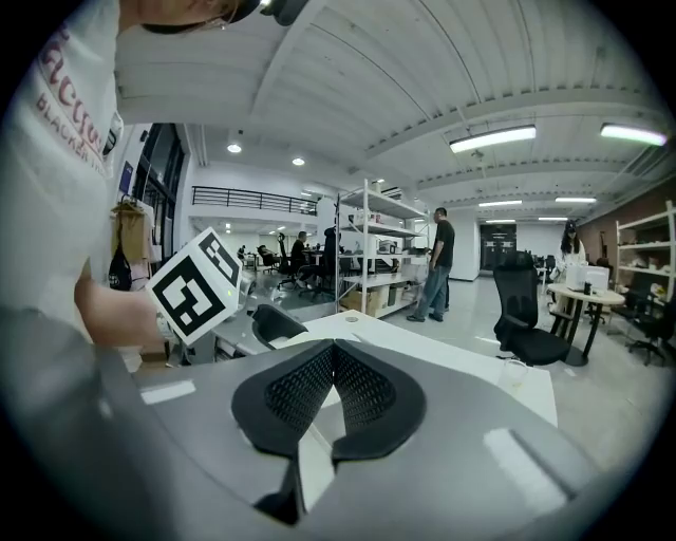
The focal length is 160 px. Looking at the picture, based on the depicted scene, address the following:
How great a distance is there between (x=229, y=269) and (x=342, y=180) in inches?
267.05

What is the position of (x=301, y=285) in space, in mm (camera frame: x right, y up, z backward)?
(-619, -308, -2609)

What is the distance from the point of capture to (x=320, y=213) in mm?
6438

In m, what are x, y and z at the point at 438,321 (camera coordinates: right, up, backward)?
(1.258, -0.683, -1.753)

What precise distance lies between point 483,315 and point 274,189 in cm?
687.7

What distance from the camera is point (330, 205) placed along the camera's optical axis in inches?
243.22

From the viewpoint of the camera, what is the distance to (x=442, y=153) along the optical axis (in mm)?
1747

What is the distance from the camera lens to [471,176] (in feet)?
6.55

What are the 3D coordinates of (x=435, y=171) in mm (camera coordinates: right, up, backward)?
(1692, 1670, -2283)

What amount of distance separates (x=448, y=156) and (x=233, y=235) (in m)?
7.62

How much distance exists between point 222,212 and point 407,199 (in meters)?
5.65

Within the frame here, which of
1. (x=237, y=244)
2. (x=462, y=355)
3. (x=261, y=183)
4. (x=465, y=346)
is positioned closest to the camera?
(x=462, y=355)

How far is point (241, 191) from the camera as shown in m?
4.75

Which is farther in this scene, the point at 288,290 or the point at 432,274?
the point at 288,290

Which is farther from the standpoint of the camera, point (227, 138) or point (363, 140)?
point (227, 138)

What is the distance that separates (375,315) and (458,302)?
1812 millimetres

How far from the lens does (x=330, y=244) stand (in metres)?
2.07

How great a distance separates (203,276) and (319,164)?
6.29 metres

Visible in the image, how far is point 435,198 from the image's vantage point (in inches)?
137.58

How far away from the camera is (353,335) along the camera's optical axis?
0.38 metres

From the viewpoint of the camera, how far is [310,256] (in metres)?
2.58

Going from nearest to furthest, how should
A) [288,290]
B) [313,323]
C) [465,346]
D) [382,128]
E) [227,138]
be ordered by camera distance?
1. [313,323]
2. [465,346]
3. [382,128]
4. [288,290]
5. [227,138]

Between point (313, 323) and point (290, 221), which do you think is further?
point (290, 221)
